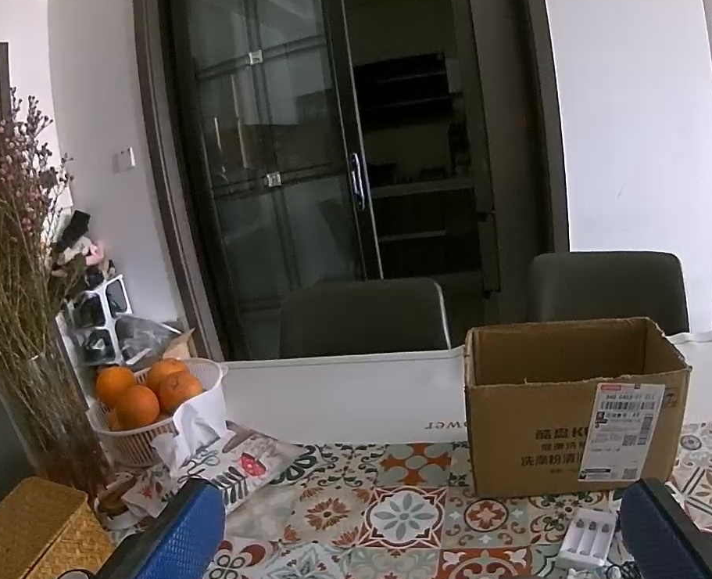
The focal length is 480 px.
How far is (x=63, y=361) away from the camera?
1.926 ft

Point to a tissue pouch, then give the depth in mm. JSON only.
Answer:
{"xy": [225, 464], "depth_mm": 561}

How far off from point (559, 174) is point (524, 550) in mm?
1382

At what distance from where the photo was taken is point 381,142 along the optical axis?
126.08 inches

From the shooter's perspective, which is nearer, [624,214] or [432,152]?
[624,214]

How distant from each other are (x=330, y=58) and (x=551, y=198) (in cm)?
96.5

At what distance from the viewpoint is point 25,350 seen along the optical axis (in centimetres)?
52.0

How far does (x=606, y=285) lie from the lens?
96.3 cm

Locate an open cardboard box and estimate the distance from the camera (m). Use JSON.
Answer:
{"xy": [573, 409], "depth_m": 0.425}

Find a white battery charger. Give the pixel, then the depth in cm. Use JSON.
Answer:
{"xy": [588, 534], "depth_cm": 39.5}

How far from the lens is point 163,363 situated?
0.76m

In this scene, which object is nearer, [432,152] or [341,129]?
[341,129]

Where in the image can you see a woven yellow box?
(14, 550)

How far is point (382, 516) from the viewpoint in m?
0.50

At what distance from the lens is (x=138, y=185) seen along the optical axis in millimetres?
1916

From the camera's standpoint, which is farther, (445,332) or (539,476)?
(445,332)

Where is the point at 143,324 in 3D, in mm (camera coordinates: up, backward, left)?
(-127, -1940, 925)

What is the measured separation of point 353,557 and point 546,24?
161.7 cm

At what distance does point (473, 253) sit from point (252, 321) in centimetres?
179.4

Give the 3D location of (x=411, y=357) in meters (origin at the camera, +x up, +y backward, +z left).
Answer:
(-0.127, -0.896, -0.104)

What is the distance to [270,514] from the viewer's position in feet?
1.78
